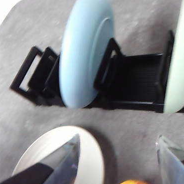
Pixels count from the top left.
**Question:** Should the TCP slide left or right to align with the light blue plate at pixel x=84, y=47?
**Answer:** With respect to the fingers, the light blue plate at pixel x=84, y=47 is located on the left.

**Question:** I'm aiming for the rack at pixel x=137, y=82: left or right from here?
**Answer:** The rack at pixel x=137, y=82 lies to the gripper's right.

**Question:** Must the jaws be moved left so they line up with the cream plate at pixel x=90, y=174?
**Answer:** Yes

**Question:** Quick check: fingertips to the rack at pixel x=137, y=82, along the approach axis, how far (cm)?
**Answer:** The gripper's remaining advance to be level with the rack at pixel x=137, y=82 is 29.2 centimetres.

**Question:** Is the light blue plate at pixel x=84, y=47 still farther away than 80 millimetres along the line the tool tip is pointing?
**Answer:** Yes

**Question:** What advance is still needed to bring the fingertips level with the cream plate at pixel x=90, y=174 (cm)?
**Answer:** Along where the gripper points, the separation between its tips and the cream plate at pixel x=90, y=174 is 18.5 centimetres.

